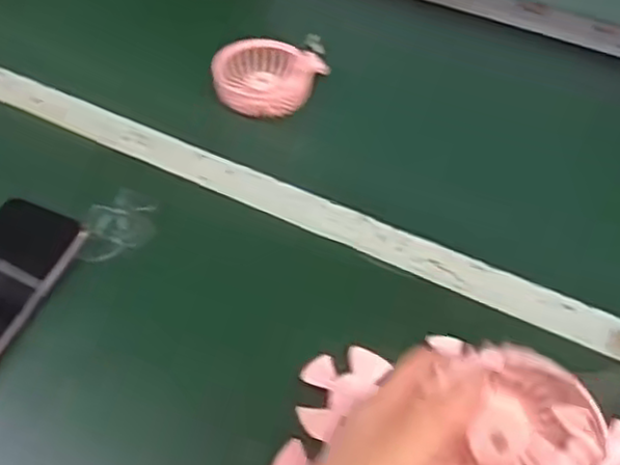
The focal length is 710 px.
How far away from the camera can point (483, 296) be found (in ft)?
1.781

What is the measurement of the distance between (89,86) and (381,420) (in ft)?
3.028

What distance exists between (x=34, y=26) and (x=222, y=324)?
67.4cm

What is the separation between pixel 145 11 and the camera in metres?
1.042

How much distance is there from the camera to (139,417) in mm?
617

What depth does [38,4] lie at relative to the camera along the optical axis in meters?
1.039

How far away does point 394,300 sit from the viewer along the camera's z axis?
61.7cm

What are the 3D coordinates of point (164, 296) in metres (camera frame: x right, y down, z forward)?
(-0.130, 0.056, 0.630)

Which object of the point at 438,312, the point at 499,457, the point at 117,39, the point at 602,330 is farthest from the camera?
the point at 117,39

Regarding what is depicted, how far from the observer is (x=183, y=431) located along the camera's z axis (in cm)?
62.1

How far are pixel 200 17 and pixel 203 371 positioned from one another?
602mm

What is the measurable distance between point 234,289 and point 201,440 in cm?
13.1

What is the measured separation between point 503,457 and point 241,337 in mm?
329

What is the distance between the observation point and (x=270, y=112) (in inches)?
26.30

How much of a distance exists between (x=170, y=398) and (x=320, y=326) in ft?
0.470

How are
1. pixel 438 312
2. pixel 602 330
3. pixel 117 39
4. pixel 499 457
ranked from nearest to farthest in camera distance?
pixel 499 457, pixel 602 330, pixel 438 312, pixel 117 39

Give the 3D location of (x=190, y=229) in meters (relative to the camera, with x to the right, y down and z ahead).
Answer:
(-0.108, -0.003, 0.634)

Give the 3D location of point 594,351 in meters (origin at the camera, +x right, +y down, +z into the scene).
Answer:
(0.196, 0.081, 0.513)

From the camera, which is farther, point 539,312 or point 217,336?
point 217,336

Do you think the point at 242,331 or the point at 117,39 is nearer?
the point at 242,331

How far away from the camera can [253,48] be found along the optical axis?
69.0cm

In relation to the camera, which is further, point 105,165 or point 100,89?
point 100,89

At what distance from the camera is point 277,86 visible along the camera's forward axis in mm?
662
